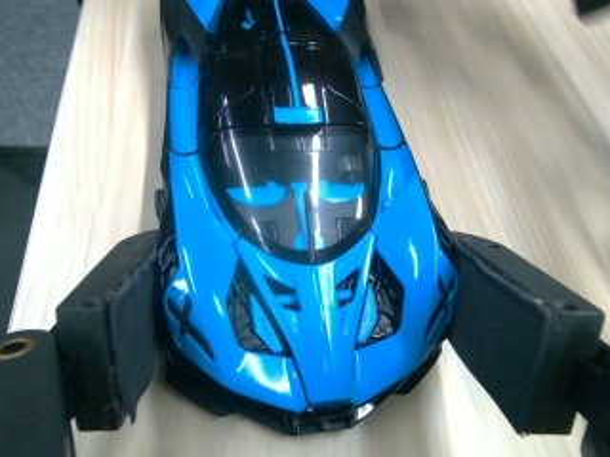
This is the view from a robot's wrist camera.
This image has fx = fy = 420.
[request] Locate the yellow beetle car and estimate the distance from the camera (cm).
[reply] I can't see the yellow beetle car here.
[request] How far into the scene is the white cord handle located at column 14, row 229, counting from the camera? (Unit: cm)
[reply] I'd need a view that shows the white cord handle, and this one doesn't.
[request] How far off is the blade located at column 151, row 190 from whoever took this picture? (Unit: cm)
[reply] I can't spot any blade.
